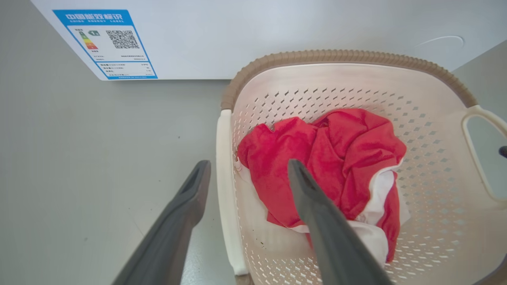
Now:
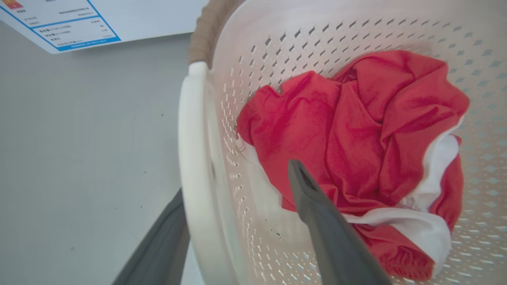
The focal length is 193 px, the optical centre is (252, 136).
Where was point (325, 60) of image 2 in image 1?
[307, 111]
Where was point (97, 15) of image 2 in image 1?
[147, 61]
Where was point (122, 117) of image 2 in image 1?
[146, 135]
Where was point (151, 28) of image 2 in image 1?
[183, 73]
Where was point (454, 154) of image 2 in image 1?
[391, 184]
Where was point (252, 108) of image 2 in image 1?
[250, 139]
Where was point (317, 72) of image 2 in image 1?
[300, 118]
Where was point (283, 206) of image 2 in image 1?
[267, 219]
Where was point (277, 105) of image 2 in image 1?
[269, 139]
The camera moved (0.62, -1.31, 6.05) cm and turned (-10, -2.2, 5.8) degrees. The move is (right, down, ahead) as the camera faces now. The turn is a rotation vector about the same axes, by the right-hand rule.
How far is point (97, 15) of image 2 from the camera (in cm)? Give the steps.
Match in image 1: (147, 61)
Lens distortion: too large to triangulate
Estimated depth ≈ 16.6 cm
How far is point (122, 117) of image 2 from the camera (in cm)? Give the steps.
Match in image 1: (146, 135)
Lens distortion: small
With the camera's turn undone = (146, 135) rotated by (10, 2.2, -5.8) degrees = (153, 112)
Disparity in x = 153 - 122 = 31 px
Pixels from centre = 153 - 252 = -99 px
Depth = (focal length * move right - pixels from centre * move ahead) / disparity = (193 * 0.62 - (-99) * 6.05) / 31 = (119.66 - (-598.95)) / 31 = 718.61 / 31 = 23.2 cm
